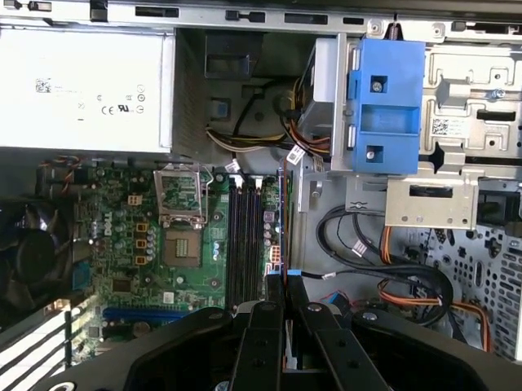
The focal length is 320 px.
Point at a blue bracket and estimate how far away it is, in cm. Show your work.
Pixel: (385, 87)
Opposite edges: (380, 172), (388, 40)
Size in pixels = √((388 - 380)² + (172 - 40)²) = 132 px
True size ≈ 8.2 cm
Distance from the camera = focal length · true size / size in pixels = 320 · 8.2 / 132 = 19.9 cm
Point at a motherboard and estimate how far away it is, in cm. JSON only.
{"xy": [183, 240], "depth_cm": 36.0}
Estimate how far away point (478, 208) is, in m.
0.245
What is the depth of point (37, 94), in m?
0.211
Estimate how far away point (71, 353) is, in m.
0.370
